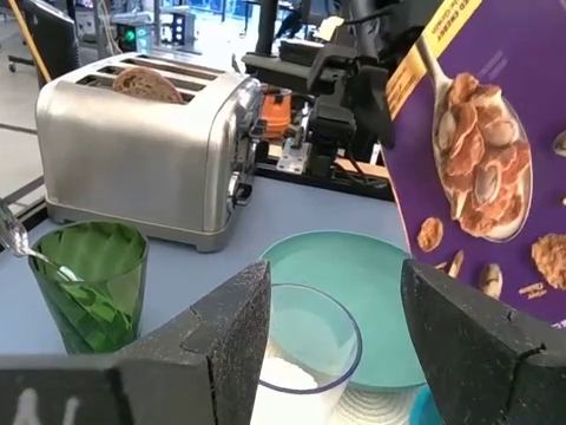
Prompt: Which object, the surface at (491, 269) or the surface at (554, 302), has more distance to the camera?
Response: The surface at (491, 269).

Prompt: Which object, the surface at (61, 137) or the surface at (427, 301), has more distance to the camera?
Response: The surface at (61, 137).

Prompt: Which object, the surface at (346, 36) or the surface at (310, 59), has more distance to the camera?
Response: The surface at (310, 59).

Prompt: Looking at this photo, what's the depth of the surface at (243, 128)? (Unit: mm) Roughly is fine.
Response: 566 mm, roughly.

